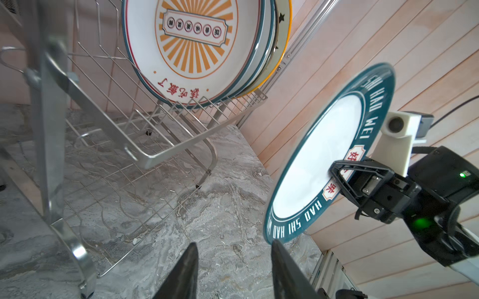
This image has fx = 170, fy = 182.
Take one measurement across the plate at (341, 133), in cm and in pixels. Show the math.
Real size ≈ 19.4 cm
Edge pixels: (266, 239), (390, 65)
Size in pixels = √((390 − 266)² + (239 − 65)²) = 214 px
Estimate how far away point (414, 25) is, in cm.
52.5
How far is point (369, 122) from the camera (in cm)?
20.6
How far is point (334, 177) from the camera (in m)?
0.232
